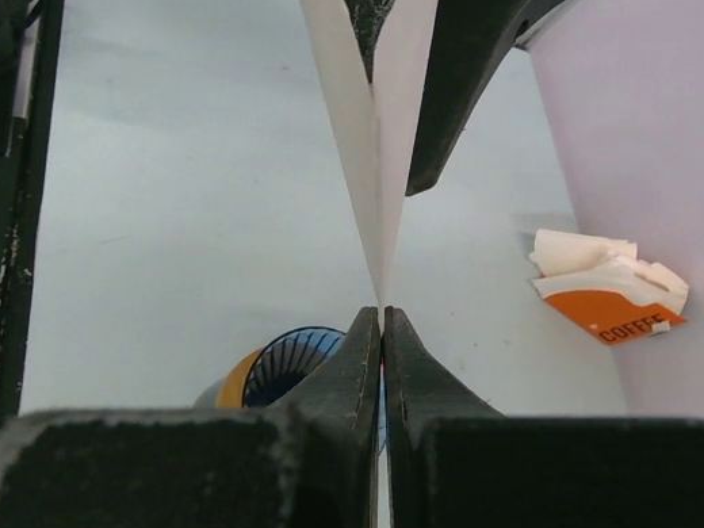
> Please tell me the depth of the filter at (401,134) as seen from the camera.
13.1 centimeters
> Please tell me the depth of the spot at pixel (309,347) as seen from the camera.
35.0 centimeters
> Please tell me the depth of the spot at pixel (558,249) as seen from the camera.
68.4 centimeters
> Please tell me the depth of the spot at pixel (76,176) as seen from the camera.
50.5 centimeters
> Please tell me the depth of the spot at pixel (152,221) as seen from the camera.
52.0 centimeters
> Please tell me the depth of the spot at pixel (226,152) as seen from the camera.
58.3 centimeters
